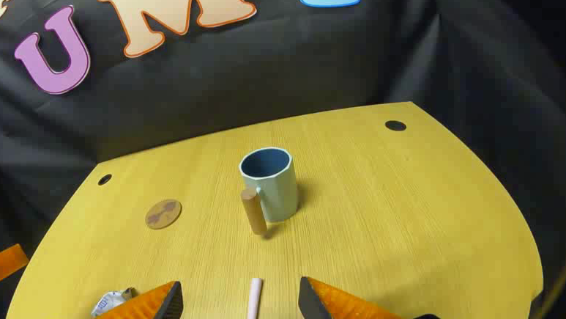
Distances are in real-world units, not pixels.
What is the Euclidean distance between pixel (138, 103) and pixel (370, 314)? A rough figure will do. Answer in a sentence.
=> It's about 72 centimetres.
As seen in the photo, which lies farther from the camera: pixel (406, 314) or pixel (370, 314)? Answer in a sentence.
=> The farther one is pixel (406, 314).
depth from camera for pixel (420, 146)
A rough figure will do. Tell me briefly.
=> About 45 centimetres.
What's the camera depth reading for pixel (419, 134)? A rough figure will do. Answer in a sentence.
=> Its depth is about 48 centimetres.
